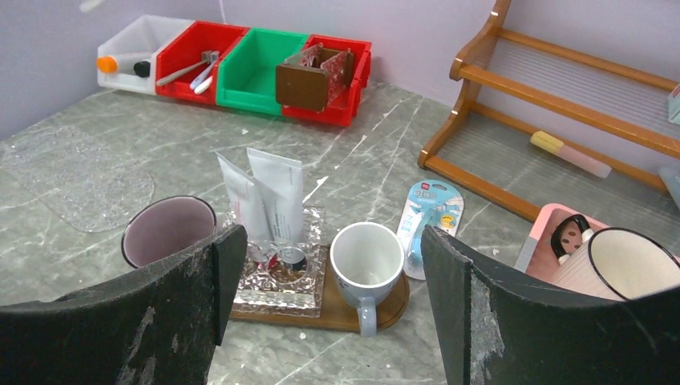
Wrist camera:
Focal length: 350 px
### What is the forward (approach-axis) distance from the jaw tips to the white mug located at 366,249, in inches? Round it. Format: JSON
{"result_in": 4}

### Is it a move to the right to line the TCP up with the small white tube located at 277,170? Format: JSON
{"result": false}

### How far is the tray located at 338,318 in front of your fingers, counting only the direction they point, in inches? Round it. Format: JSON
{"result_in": 2}

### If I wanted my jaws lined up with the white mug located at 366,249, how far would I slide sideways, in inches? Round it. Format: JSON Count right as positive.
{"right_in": 1}

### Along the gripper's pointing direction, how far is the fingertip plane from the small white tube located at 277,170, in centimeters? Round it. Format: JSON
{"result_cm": 12}

